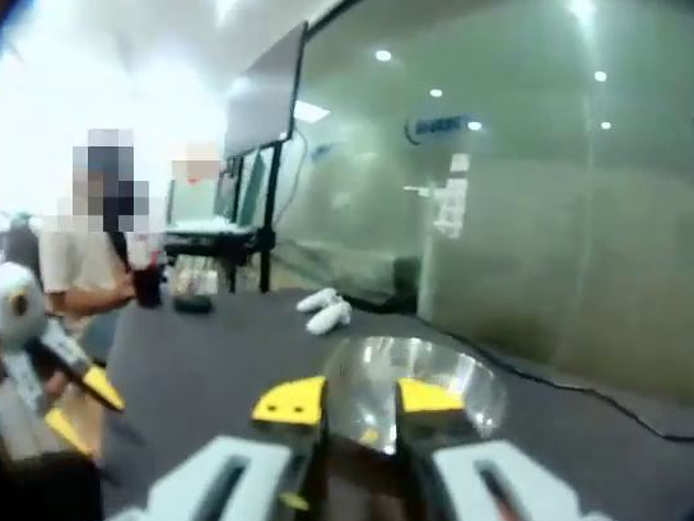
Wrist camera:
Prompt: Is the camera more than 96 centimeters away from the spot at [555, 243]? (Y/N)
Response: N

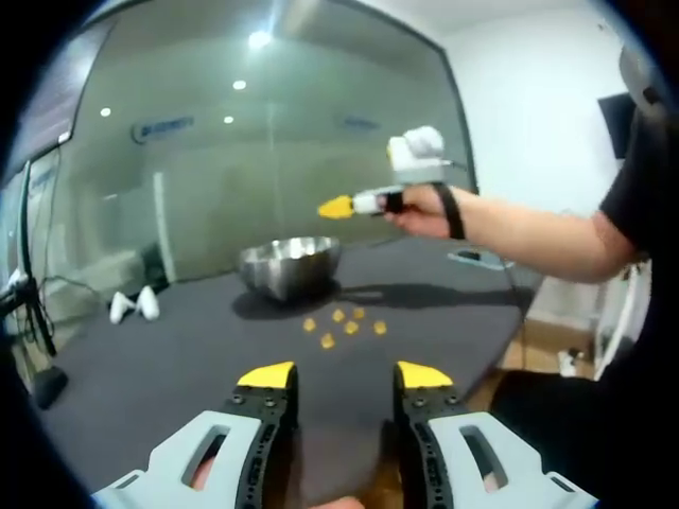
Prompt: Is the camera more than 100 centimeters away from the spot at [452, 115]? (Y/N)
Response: Y

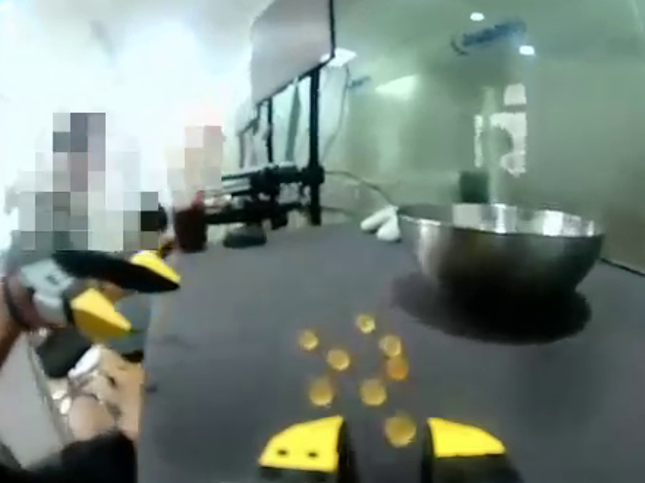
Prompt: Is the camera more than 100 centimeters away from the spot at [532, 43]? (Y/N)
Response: N

